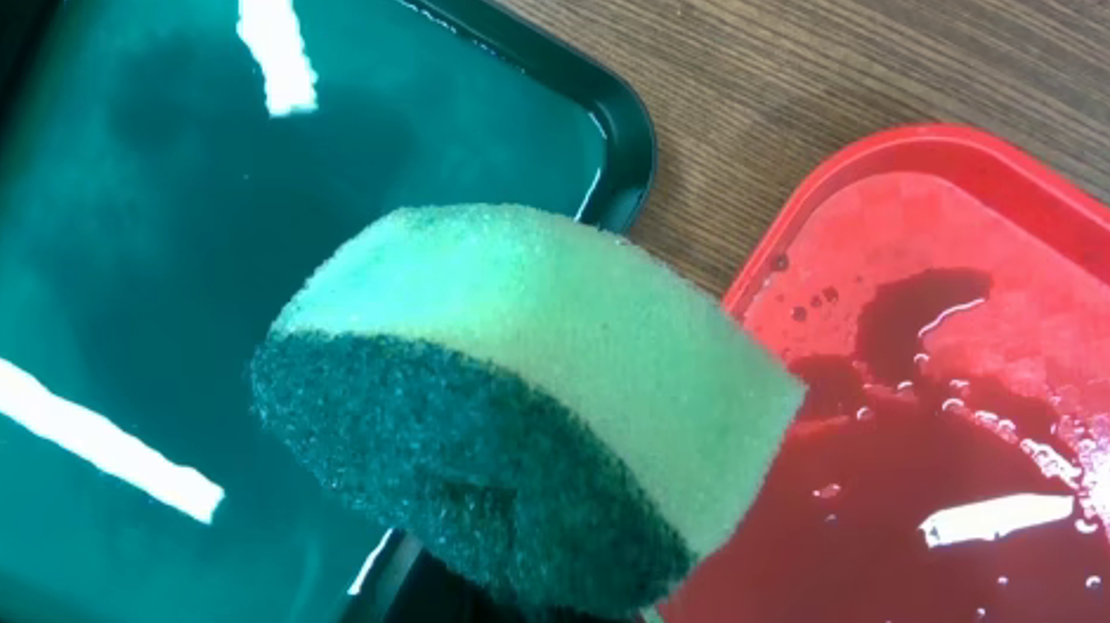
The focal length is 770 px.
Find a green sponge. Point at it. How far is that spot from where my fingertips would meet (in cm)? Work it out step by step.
Where the fingertips would meet: pixel (511, 547), depth ≈ 9.5 cm
Green sponge: pixel (513, 388), depth ≈ 6.3 cm
Ahead = object depth - fingertip depth = 6.3 - 9.5 = -3.2 cm
Right of the fingertips ≈ 0.0 cm
Down from the fingertips ≈ -2.4 cm
Total distance = √(ahead² + right² + down²) = √((-3.2)² + 0.0² + (-2.4)²) = 4.0 cm
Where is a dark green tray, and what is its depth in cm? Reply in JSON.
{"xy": [194, 81], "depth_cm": 23.4}
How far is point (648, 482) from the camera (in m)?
0.06
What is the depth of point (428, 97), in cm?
23.4
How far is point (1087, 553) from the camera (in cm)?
26.1
